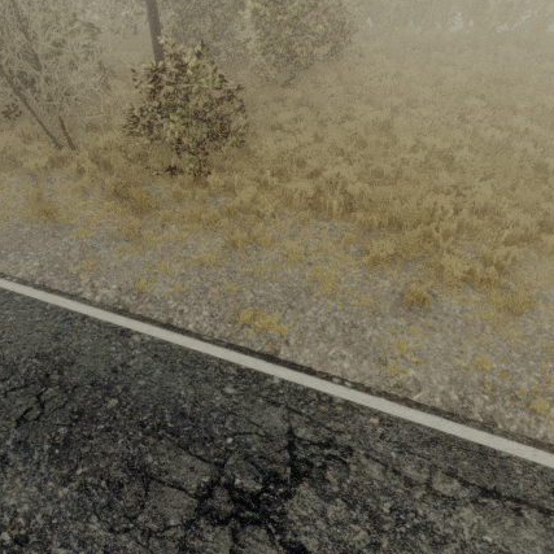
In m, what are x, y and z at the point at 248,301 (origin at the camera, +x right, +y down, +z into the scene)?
(-0.50, 0.38, 6.87)

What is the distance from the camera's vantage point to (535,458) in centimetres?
530

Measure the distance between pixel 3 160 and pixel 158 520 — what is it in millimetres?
9626

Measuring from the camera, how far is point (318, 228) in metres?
8.01

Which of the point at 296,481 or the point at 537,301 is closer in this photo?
the point at 296,481

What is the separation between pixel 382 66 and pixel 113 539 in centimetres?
1299

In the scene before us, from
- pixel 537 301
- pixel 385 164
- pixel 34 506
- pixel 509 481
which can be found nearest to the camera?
pixel 34 506

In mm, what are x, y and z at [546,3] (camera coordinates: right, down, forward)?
(8156, -8427, 13133)

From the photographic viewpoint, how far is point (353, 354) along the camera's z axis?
6.27 meters

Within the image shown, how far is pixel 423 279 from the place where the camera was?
7.21 meters

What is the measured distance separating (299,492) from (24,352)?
4319mm

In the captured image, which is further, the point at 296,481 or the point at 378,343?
the point at 378,343

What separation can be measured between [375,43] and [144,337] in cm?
1254

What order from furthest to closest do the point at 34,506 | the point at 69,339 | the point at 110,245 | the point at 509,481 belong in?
the point at 110,245, the point at 69,339, the point at 509,481, the point at 34,506

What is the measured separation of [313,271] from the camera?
7299 mm

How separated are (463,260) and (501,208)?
1.78m

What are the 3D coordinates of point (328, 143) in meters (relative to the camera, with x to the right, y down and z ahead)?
(1.14, -3.08, 9.45)

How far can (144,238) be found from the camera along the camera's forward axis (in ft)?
25.2

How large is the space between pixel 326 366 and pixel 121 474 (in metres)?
2.97

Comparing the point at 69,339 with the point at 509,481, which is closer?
the point at 509,481

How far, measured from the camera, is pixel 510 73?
11074 mm

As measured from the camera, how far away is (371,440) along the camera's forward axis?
533 cm

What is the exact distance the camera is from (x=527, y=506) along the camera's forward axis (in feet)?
16.3
